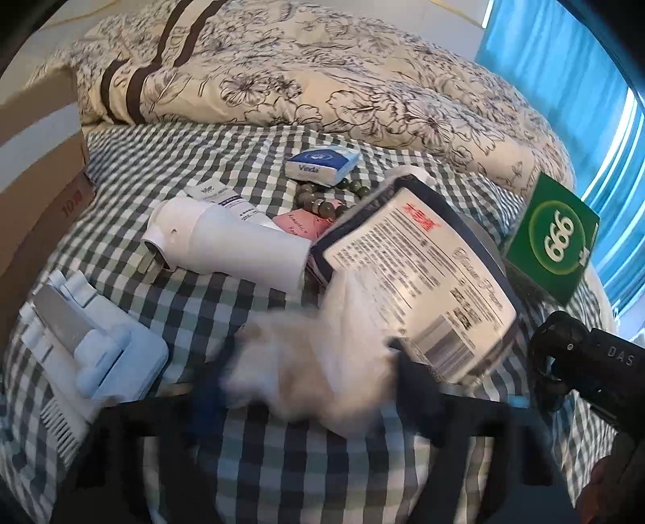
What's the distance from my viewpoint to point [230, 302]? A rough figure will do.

13 cm.

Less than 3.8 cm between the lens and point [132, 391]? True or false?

False.

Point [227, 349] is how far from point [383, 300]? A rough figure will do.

7 cm.

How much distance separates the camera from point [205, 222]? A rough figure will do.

12 cm.

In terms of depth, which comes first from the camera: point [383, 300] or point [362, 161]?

Point [383, 300].

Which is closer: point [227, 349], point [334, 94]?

Point [227, 349].

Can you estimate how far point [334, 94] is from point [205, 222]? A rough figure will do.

28 cm.

